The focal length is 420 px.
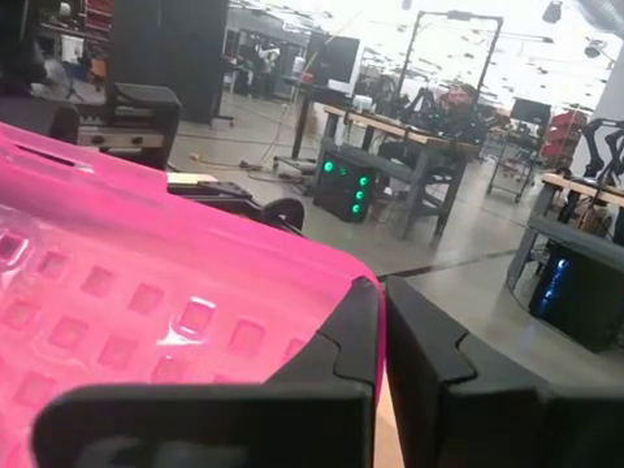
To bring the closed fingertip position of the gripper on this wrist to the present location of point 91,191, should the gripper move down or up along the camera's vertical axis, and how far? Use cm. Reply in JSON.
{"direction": "up", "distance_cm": 3.2}

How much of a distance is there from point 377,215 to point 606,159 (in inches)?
68.93

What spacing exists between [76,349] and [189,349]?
3.6 cm

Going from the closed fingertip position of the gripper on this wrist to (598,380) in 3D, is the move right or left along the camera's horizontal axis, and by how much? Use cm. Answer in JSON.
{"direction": "right", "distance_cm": 141.2}

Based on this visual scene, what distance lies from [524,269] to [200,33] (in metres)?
3.987

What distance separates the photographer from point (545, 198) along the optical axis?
2796 mm

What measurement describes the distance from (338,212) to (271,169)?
0.973 m

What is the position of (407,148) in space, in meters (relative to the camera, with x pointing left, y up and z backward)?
(-0.792, 0.704, -3.428)

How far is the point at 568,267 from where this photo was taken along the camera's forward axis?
2.441 metres

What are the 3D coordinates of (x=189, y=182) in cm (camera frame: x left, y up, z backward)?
(18.3, 7.7, -64.5)

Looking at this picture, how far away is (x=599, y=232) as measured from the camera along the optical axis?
2.544 meters

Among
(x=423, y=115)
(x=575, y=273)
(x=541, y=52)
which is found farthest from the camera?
(x=541, y=52)

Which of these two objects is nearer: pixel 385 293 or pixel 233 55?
pixel 385 293

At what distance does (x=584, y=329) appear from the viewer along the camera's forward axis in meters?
2.372

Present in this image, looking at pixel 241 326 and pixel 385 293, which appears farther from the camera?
pixel 241 326

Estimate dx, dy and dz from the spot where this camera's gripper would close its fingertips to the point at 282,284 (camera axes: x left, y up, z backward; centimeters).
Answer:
(2.7, 0.2, -2.4)

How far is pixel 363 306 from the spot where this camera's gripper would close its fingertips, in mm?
23

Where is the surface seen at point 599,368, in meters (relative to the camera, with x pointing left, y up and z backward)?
(-1.519, -0.710, -2.102)

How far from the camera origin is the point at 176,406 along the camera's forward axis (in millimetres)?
34

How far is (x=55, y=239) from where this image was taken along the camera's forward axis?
0.152 m

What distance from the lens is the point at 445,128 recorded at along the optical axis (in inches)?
136.32

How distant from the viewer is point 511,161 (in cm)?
440.6

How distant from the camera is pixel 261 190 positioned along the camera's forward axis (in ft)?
11.673

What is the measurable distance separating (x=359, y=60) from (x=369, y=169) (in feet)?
3.396

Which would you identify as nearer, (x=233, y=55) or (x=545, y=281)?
(x=545, y=281)

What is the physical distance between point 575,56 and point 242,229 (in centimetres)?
501.9

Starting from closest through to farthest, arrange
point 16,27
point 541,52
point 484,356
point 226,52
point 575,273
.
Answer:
point 484,356
point 16,27
point 575,273
point 541,52
point 226,52
